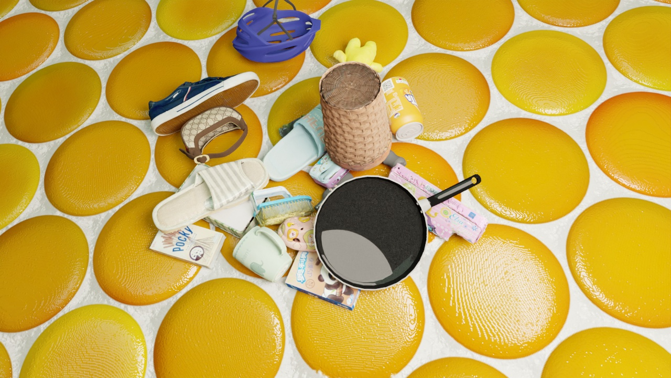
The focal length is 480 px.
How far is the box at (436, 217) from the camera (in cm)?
101.8
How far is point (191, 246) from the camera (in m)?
1.065
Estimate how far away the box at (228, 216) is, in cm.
110.4
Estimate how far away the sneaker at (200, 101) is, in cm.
122.2
